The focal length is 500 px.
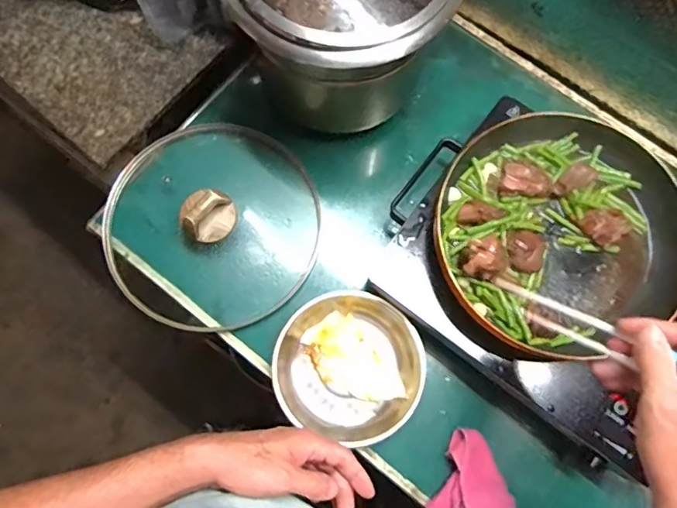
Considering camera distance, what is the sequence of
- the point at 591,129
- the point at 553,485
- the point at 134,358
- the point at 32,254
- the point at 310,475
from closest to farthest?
the point at 310,475, the point at 553,485, the point at 591,129, the point at 134,358, the point at 32,254

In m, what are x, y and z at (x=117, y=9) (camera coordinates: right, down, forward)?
(-0.346, -0.382, 0.788)

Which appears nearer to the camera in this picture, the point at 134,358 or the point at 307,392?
the point at 307,392

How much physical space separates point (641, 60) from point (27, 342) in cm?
170.1

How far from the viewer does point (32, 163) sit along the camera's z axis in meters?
1.62

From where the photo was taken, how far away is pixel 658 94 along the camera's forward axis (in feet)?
2.18

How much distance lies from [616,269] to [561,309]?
180 mm

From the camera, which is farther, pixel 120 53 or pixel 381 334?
pixel 120 53

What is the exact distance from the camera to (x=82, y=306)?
58.28 inches

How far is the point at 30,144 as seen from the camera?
5.299ft

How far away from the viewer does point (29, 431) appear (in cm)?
139.8

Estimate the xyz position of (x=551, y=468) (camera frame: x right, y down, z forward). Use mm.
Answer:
(267, 269, 631)

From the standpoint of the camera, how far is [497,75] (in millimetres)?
758

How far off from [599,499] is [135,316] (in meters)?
1.24

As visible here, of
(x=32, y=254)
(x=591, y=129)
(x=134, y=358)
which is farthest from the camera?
(x=32, y=254)

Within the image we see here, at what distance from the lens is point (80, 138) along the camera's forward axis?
2.478ft

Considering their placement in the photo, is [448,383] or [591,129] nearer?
[448,383]

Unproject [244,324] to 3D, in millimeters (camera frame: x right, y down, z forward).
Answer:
(-121, 91, 650)

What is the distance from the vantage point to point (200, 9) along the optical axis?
0.74 m

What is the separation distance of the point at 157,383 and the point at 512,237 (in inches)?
46.48

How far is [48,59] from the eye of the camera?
78.5 cm

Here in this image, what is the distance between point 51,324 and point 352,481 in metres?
1.37

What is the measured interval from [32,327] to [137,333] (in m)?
0.40
